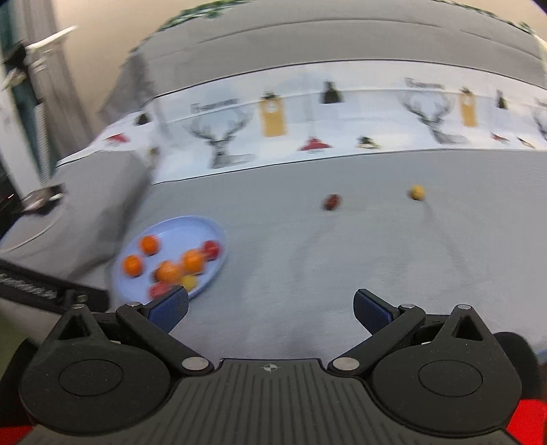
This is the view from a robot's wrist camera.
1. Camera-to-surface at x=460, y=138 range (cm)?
54.3 cm.
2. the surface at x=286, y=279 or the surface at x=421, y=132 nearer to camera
The surface at x=286, y=279.
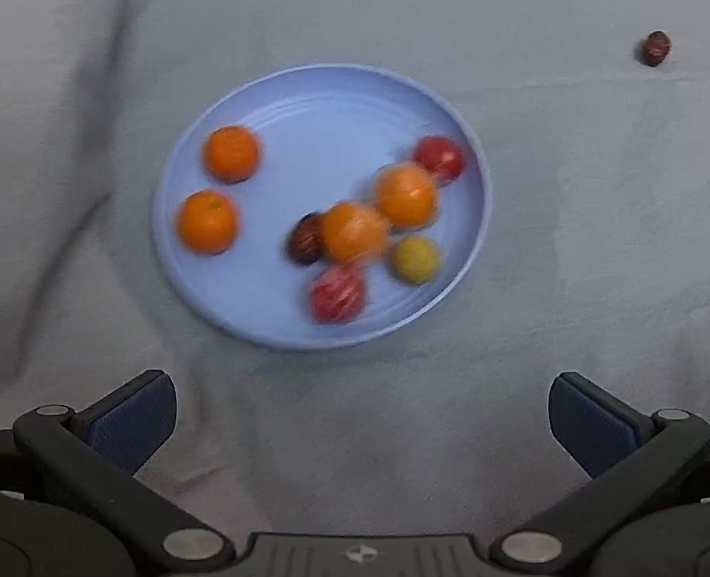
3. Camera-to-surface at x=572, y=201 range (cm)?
33.8 cm.
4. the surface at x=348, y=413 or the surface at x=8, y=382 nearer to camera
The surface at x=8, y=382.
